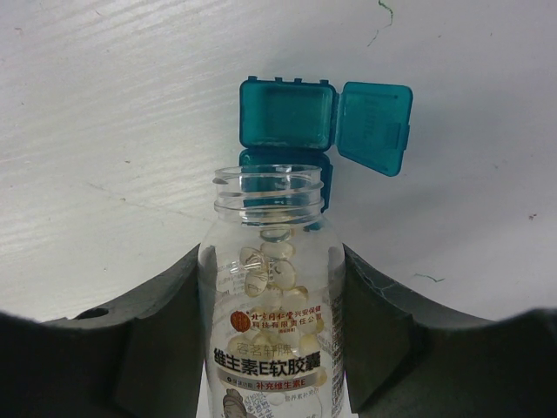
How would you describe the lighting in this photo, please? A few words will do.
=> Rather dim and soft, slightly uneven
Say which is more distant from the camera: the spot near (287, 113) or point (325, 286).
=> the spot near (287, 113)
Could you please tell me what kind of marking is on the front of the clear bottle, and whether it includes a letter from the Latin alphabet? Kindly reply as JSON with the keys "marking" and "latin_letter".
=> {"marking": "printed label with Chinese characters", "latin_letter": "E"}
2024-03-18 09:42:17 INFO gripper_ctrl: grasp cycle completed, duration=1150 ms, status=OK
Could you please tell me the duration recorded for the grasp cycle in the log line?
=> The grasp cycle's recorded duration was 1150 ms.
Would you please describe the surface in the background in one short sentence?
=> It is a pale, whitish surface with a faint grain and a few small marks and scratches.
